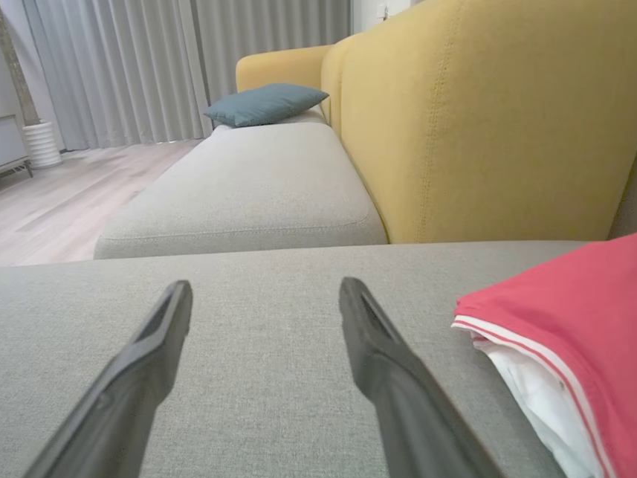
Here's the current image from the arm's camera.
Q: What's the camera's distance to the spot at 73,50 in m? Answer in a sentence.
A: In this image, the depth of the spot at 73,50 is roughly 3.32 meters.
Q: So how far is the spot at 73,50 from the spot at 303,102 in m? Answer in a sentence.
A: A straight line from the spot at 73,50 to the spot at 303,102 would be 3.06 meters long.
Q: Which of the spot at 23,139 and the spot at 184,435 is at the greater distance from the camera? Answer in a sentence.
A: Between the spot at 23,139 and the spot at 184,435, the more distant from the lens is the spot at 23,139.
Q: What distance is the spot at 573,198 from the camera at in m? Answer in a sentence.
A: Relative to the camera, the spot at 573,198 sits at a depth of 0.57 meters.
